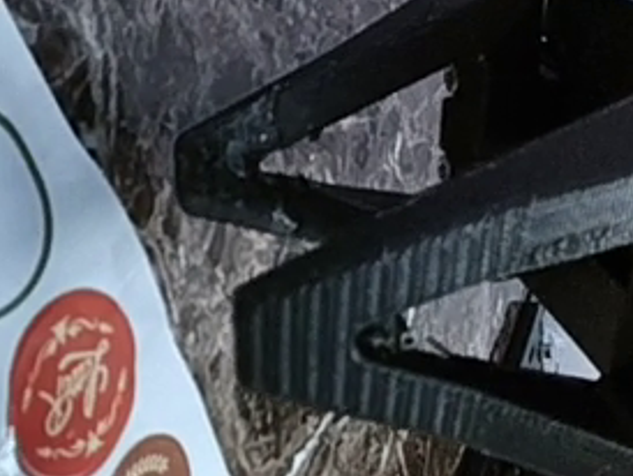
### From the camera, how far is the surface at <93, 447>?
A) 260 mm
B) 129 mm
B)

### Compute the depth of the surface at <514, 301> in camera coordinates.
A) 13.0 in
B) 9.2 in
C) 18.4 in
C)

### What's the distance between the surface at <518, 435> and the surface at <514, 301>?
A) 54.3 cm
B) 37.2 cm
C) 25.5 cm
B)

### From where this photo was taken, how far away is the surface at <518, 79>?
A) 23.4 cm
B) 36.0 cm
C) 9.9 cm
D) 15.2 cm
D)

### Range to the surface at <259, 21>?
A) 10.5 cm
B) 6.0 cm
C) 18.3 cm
C)

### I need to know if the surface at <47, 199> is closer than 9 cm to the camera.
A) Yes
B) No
B)

